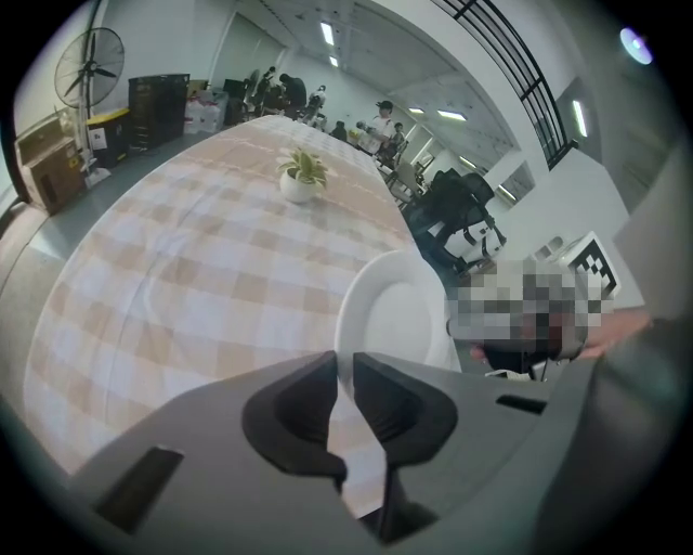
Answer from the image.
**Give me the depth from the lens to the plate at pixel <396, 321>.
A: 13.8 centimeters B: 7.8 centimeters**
A

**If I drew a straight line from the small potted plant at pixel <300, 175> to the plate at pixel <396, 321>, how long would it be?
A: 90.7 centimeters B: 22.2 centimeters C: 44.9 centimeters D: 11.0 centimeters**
B

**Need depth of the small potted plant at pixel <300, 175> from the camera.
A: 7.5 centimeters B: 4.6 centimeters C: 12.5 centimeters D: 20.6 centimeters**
D

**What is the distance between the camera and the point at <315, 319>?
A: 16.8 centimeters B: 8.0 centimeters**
A

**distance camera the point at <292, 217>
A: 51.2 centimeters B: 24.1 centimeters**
B

